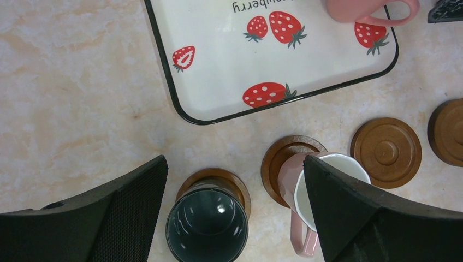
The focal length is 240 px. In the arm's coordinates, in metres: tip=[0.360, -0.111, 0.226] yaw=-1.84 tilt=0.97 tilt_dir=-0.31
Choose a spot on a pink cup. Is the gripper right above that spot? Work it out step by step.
Pink cup: at (348, 11)
Spot straight below the gripper: (227, 157)
Gap right in the image ≈ 0.173 m
Gap up in the image ≈ 0.212 m
Image right, in the arm's axes = (cos(yaw), sin(yaw)) = (cos(-1.84), sin(-1.84)) = (-0.266, -0.964)
Image up, in the arm's axes = (-sin(yaw), cos(yaw)) = (0.964, -0.266)
Move = gap right × image right + gap up × image up = 0.173 × (-0.266, -0.964) + 0.212 × (0.964, -0.266) = (0.158, -0.223) m
Target = tip + move = (0.360, -0.111) + (0.158, -0.223) = (0.518, -0.334) m
Distance to move = √(0.158² + (-0.223)²) = 0.273 m
Lined up (within 0.02 m)? 0.273 ≥ 0.02, so no
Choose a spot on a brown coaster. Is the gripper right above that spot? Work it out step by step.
Brown coaster: at (385, 146)
Spot straight below the gripper: (227, 157)
Gap right in the image ≈ 0.245 m
Gap up in the image ≈ 0.017 m
Image right, in the arm's axes = (cos(yaw), sin(yaw)) = (cos(-1.84), sin(-1.84)) = (-0.266, -0.964)
Image up, in the arm's axes = (-sin(yaw), cos(yaw)) = (0.964, -0.266)
Move = gap right × image right + gap up × image up = 0.245 × (-0.266, -0.964) + 0.017 × (0.964, -0.266) = (-0.049, -0.241) m
Target = tip + move = (0.360, -0.111) + (-0.049, -0.241) = (0.311, -0.352) m
Distance to move = √((-0.049)² + (-0.241)²) = 0.246 m
Lined up (within 0.02 m)? 0.246 ≥ 0.02, so no
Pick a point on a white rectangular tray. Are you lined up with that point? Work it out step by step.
White rectangular tray: at (256, 54)
Spot straight below the gripper: (227, 157)
Gap right in the image ≈ 0.043 m
Gap up in the image ≈ 0.155 m
Image right, in the arm's axes = (cos(yaw), sin(yaw)) = (cos(-1.84), sin(-1.84)) = (-0.266, -0.964)
Image up, in the arm's axes = (-sin(yaw), cos(yaw)) = (0.964, -0.266)
Move = gap right × image right + gap up × image up = 0.043 × (-0.266, -0.964) + 0.155 × (0.964, -0.266) = (0.138, -0.083) m
Target = tip + move = (0.360, -0.111) + (0.138, -0.083) = (0.498, -0.194) m
Distance to move = √(0.138² + (-0.083)²) = 0.161 m
Lined up (within 0.02 m)? 0.161 ≥ 0.02, so no
